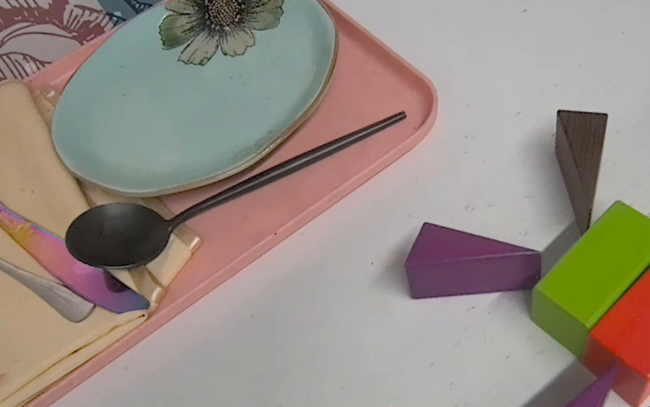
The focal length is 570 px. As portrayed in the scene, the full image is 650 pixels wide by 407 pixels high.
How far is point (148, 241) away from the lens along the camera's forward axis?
0.344 m

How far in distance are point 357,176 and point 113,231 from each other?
0.468 ft

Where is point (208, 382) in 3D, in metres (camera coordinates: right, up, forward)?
(-0.057, -0.085, 0.289)

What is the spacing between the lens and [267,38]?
43.8 cm

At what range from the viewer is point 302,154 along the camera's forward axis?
36.0 cm

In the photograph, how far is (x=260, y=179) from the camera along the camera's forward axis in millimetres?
357

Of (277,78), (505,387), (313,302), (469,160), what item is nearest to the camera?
(505,387)

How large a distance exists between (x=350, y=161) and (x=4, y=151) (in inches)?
9.76

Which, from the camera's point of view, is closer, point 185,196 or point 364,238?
point 364,238

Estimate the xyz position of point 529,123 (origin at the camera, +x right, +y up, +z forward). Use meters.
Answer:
(0.124, 0.044, 0.336)

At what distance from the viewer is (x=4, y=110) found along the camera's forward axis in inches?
17.52

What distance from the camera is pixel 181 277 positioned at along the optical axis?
0.333 m

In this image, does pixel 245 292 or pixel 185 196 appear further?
pixel 185 196

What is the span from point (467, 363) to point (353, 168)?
0.455 feet

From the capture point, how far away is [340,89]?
397mm

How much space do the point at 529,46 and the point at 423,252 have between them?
0.186 metres

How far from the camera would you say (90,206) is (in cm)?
37.4

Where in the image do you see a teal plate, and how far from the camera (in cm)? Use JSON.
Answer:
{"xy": [185, 112], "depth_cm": 41.3}
